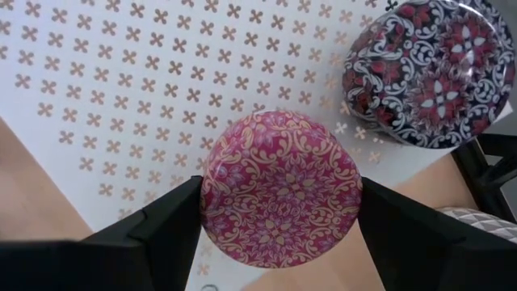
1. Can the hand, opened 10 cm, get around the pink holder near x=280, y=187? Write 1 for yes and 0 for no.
1
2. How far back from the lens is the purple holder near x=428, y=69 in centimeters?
Approx. 9.7 cm
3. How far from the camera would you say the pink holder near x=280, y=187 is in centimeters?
Approx. 8.6 cm
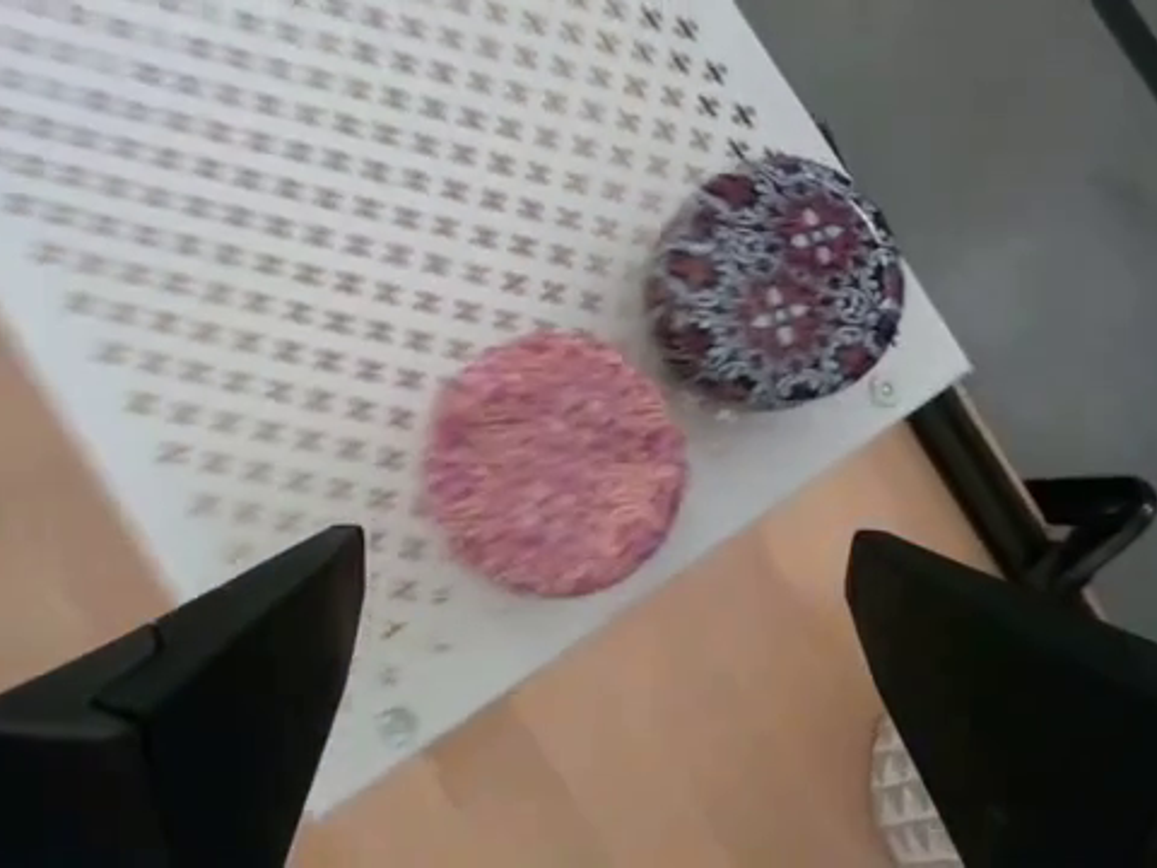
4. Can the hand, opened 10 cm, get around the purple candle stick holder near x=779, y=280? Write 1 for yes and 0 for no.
1
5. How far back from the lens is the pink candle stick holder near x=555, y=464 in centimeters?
Approx. 17.8 cm
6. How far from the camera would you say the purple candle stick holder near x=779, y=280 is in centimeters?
Approx. 18.8 cm
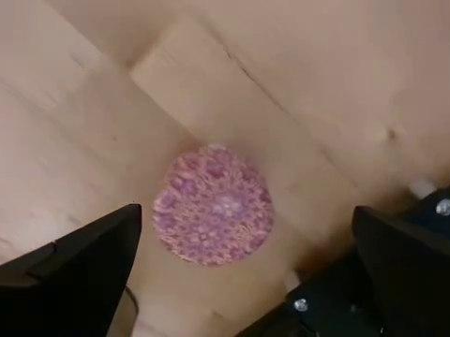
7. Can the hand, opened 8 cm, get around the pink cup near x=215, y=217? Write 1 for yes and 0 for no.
1
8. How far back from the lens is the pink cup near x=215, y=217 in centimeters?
Approx. 14.6 cm
